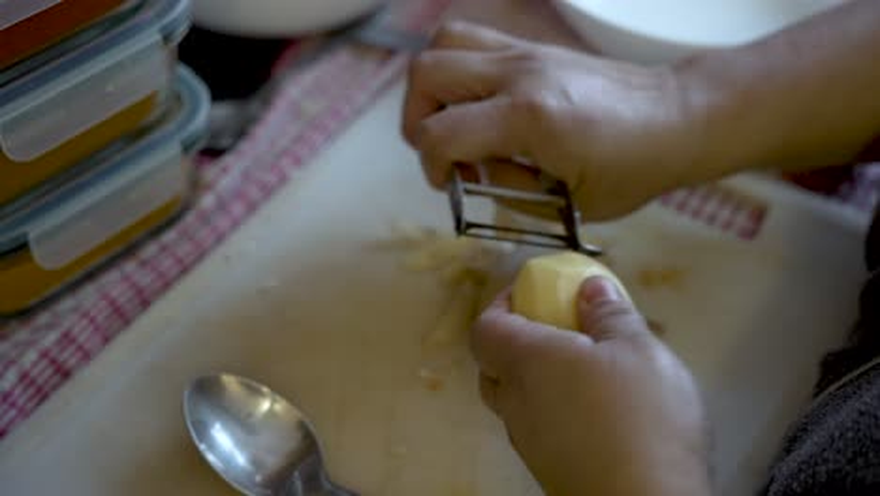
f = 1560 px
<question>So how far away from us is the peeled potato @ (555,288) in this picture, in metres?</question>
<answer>Depth: 0.60 metres.</answer>
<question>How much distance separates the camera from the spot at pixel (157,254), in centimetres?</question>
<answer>Its depth is about 70 centimetres.</answer>
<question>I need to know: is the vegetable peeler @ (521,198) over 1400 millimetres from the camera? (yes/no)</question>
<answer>no</answer>
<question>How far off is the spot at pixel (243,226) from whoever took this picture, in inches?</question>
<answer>28 inches, roughly.</answer>
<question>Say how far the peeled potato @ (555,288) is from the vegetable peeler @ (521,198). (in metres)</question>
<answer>Just about 0.05 metres.</answer>
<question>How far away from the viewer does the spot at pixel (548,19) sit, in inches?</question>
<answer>The depth is 31 inches.</answer>
